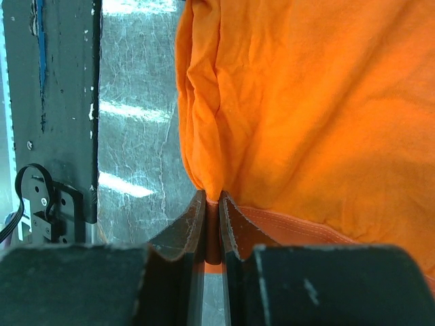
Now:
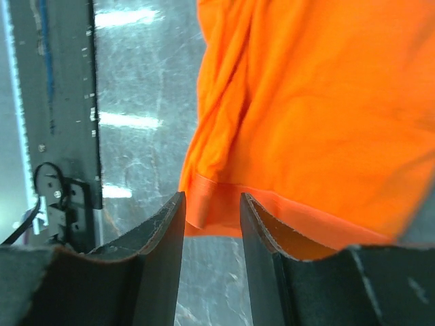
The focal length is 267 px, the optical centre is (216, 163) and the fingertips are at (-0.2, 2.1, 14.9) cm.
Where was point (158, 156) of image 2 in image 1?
[167, 171]
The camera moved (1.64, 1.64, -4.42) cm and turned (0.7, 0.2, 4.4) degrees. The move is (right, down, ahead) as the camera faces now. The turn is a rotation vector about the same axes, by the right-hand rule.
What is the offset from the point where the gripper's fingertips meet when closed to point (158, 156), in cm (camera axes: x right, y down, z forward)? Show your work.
Match in image 1: (167, 171)
Lens distortion: small
Without the rotation = (167, 171) rotated by (-0.7, -0.2, -4.4) degrees = (167, 178)
Shift in y = 178 - 156 = 22 px
Pixels from centre = 178 - 163 = 15 px
Depth = (focal length * move down - pixels from centre * move ahead) / shift = (267 * 1.64 - 15 * (-4.42)) / 22 = (437.88 - (-66.3)) / 22 = 504.18 / 22 = 22.9 cm
Right of the camera = (x - centre x) * depth / focal length = (158 - 216) * 22.9 / 267 = -5.0 cm
Down from the camera = (y - centre y) * depth / focal length = (156 - 163) * 22.9 / 267 = -0.6 cm
From the fingertips = (right, down, depth) - fingertips = (-5.0, -0.6, 22.9) - (-0.2, 2.1, 14.9) = (-4.8, -2.7, 8.0) cm
Between the fingers? no
